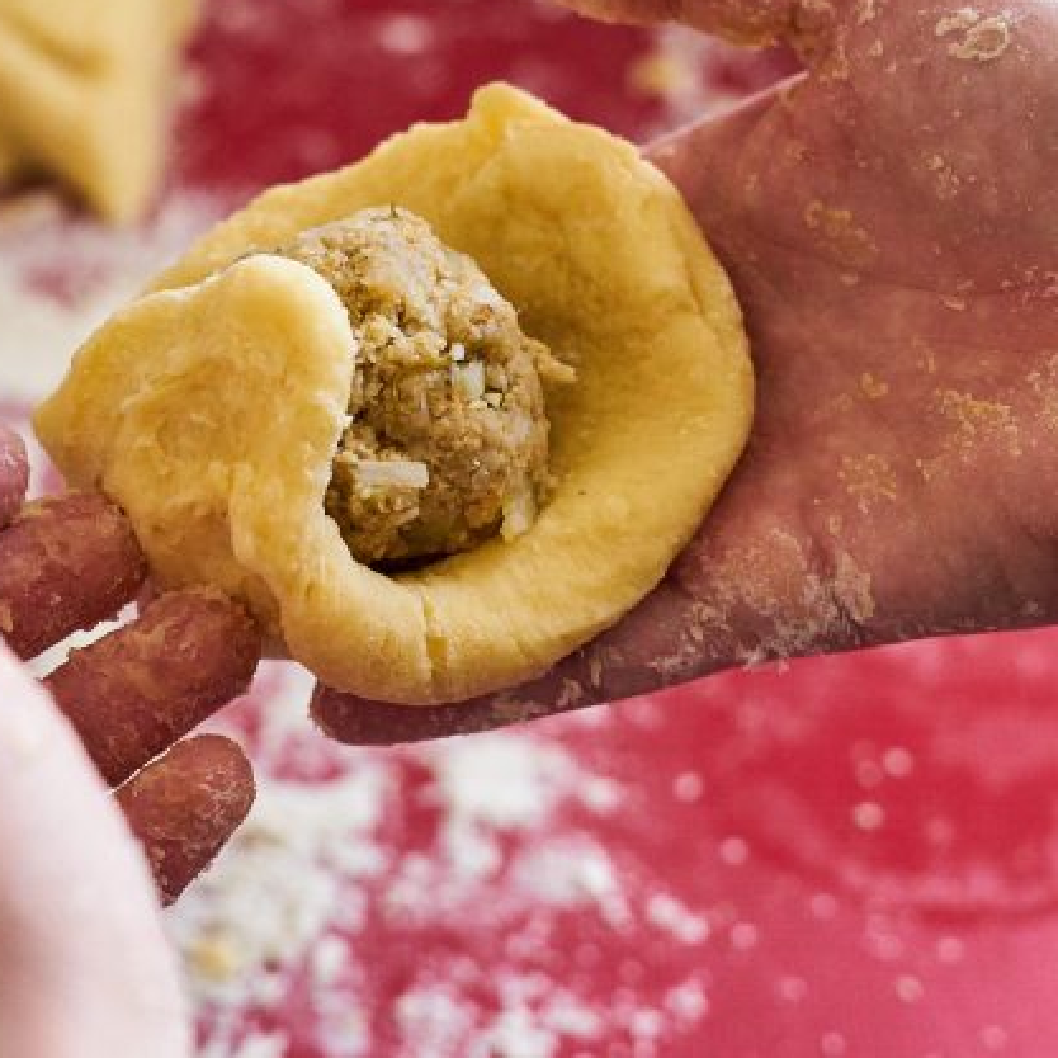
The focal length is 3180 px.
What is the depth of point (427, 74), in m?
0.68
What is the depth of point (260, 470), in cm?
43.5
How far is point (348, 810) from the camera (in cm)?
54.7
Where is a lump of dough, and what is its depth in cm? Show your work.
Position in the image: (287, 371)
Edges: (74, 483), (739, 320)
Apparent size = √((739 - 74)² + (483 - 320)²) = 685 px
True size ≈ 9.8 cm
Depth = focal length · true size / apparent size = 3180 · 9.8 / 685 = 45.5 cm
